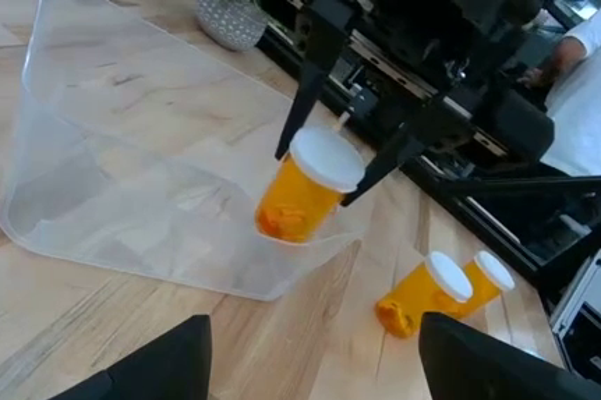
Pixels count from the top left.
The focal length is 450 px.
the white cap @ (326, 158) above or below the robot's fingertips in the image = above
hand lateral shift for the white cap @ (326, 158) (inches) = right by 0.6
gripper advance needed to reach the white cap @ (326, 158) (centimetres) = 15.7
